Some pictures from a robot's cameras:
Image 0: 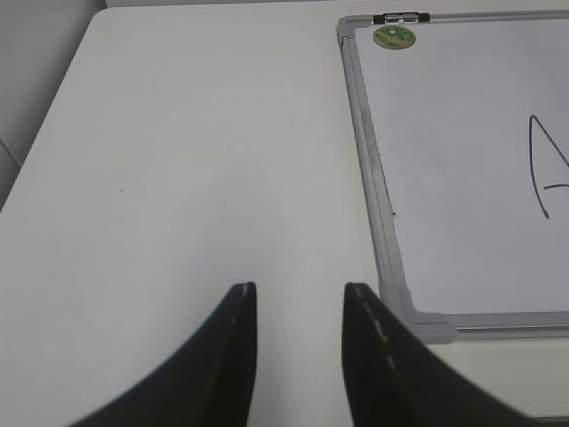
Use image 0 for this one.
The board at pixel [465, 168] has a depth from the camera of 45 centimeters.
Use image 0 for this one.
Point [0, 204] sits 48 centimeters from the camera.
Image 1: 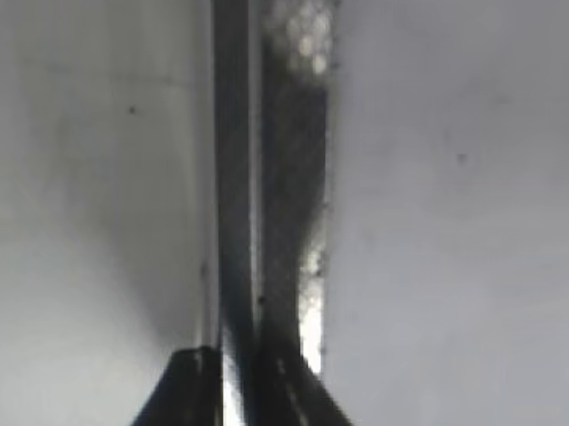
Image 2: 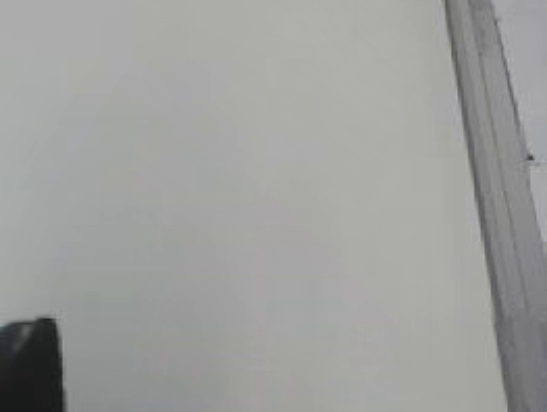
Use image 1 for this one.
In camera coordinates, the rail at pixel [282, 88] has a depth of 10 centimeters.
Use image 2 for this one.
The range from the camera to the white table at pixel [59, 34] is 46 centimeters.
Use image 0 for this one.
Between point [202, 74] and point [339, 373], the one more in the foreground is point [339, 373].
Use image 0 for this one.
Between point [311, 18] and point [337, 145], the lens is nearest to point [337, 145].
